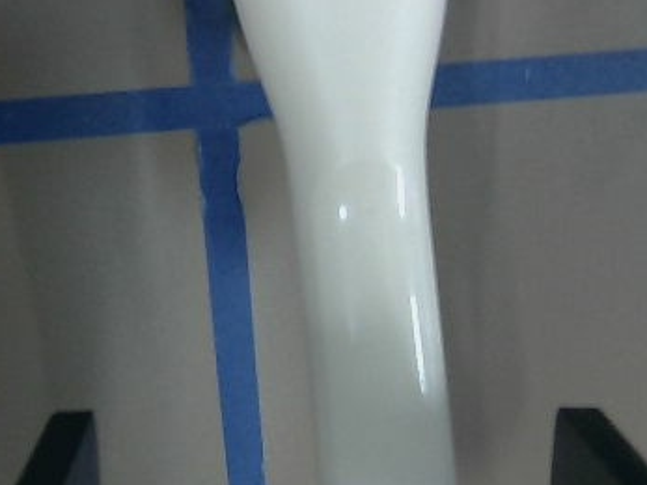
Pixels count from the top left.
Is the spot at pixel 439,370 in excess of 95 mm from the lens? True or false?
True.
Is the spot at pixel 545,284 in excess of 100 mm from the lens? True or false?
True.
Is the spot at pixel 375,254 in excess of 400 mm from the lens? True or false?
False.
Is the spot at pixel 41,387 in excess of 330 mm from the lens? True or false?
False.
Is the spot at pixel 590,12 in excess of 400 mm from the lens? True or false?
False.
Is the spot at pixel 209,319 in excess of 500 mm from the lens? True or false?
False.
